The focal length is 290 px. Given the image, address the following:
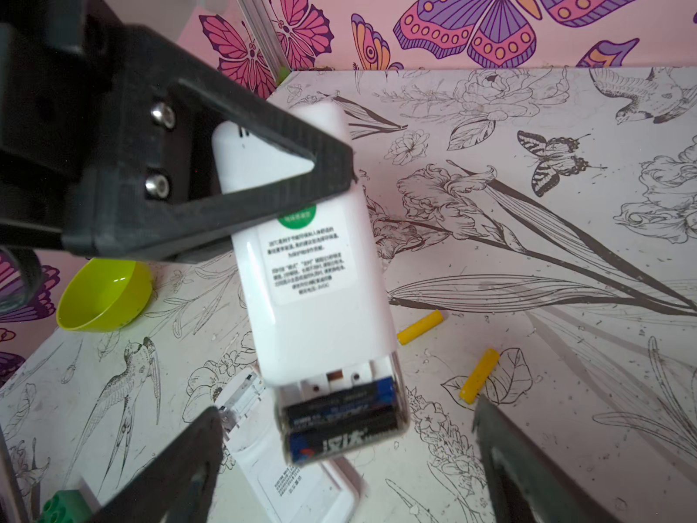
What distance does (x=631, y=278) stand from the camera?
233 millimetres

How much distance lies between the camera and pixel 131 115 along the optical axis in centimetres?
8.4

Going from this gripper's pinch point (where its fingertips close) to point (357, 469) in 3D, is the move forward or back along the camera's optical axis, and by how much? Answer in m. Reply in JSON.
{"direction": "forward", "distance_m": 0.132}

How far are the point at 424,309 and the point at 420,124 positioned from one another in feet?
0.848

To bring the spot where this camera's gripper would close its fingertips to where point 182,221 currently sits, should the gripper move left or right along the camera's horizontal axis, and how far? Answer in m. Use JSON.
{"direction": "left", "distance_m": 0.049}

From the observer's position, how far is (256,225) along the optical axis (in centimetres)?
10.7

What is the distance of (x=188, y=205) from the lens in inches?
3.51

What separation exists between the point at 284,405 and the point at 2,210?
9.4cm

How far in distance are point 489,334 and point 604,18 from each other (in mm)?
394

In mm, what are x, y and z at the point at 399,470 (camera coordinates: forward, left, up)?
(219, -37, -143)

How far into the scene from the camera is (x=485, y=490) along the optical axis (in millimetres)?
198

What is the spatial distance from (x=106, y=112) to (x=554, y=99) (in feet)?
1.448

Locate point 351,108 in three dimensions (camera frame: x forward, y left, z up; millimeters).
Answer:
(481, -5, 236)

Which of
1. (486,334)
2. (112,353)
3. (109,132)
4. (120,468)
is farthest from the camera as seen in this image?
(112,353)

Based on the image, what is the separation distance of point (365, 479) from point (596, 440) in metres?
0.157

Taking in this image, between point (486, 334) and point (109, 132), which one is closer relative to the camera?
point (109, 132)

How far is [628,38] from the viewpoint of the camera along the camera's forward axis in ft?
1.149

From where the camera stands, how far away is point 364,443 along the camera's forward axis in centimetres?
11.0

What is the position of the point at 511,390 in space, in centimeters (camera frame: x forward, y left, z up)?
(22.2, -12.1, -9.0)

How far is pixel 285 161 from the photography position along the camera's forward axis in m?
0.106

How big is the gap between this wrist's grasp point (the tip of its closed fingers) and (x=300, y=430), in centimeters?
2.3

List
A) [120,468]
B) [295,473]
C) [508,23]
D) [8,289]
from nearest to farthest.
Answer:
[295,473]
[120,468]
[508,23]
[8,289]

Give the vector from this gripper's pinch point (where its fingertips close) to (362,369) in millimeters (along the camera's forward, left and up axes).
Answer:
(16, -7, 11)

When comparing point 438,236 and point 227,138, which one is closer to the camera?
point 227,138

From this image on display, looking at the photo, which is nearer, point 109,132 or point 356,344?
point 109,132

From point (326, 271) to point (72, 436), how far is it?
405 millimetres

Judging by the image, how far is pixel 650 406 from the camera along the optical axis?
0.194 meters
